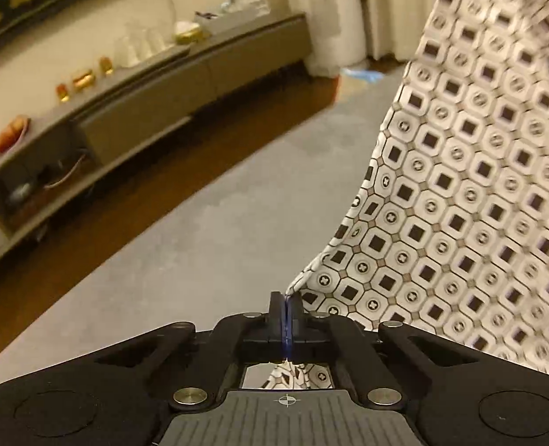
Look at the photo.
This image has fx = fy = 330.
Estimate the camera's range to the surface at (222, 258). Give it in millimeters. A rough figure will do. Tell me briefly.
It's 262 mm away.
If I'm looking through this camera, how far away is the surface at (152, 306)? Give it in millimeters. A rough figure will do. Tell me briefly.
Depth: 242 mm.
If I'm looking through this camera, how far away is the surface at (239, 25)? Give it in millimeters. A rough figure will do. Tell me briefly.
The surface at (239, 25) sits about 1457 mm away.
